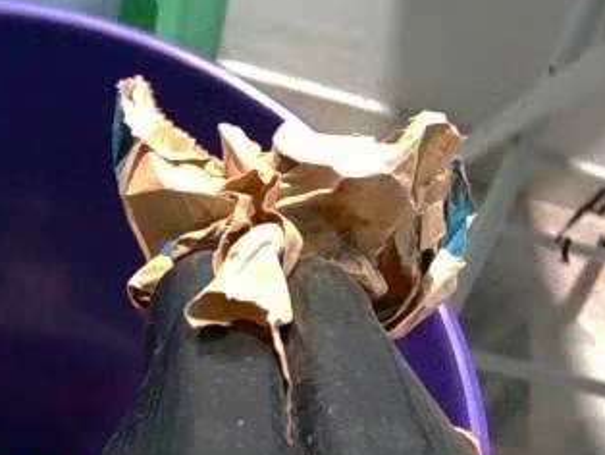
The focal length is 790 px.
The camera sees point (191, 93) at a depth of 300 mm.
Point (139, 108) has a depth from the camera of 118 mm.
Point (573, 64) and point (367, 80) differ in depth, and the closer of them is point (573, 64).
